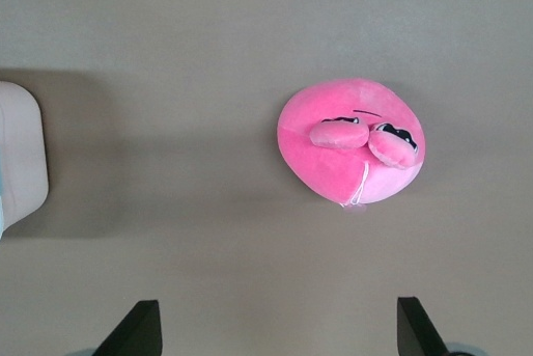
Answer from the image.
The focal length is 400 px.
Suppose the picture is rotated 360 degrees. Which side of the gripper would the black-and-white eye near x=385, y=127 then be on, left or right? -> right
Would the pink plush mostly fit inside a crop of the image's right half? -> yes
